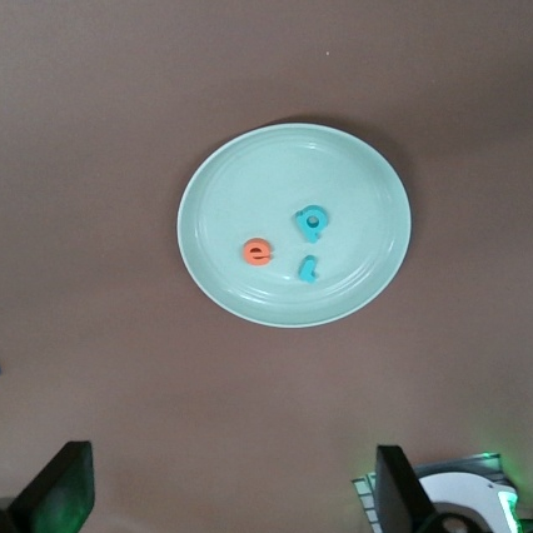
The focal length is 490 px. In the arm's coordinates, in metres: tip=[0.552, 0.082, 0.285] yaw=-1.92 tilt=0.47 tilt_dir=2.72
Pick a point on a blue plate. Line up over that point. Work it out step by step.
Blue plate: pixel (288, 184)
Where the gripper would land: (265, 163)
Offset right in the picture ≈ 0.018 m
Offset up in the picture ≈ -0.018 m
Picture right, in the arm's axes = (cos(yaw), sin(yaw)) = (cos(-1.92), sin(-1.92)) = (-0.342, -0.940)
Picture up, in the arm's axes = (-sin(yaw), cos(yaw)) = (0.940, -0.342)
Move = offset right × picture right + offset up × picture up = 0.018 × (-0.342, -0.940) + (-0.018) × (0.940, -0.342) = (-0.023, -0.011) m
New position = tip + move = (0.552, 0.082) + (-0.023, -0.011) = (0.529, 0.071) m
Length of the move = √((-0.023)² + (-0.011)²) = 0.025 m
Lined up before moving (within 0.02 m)? 0.025 ≥ 0.02, so no
